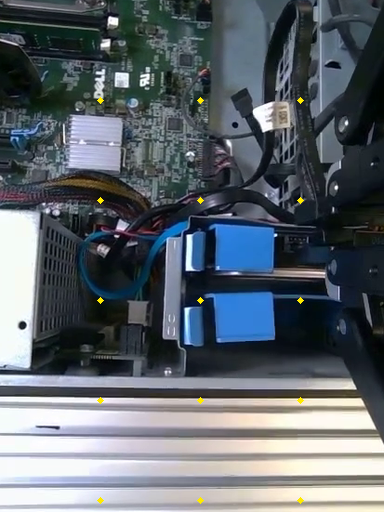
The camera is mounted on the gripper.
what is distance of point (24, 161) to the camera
about 293 mm
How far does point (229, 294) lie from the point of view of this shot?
about 160 mm
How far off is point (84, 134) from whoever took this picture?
about 292 mm
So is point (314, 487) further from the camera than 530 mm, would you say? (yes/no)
no
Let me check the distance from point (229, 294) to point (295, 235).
about 42 mm
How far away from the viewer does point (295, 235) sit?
about 169 mm
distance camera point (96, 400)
about 298 mm
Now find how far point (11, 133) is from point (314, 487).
about 378 mm
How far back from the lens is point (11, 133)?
about 282 mm
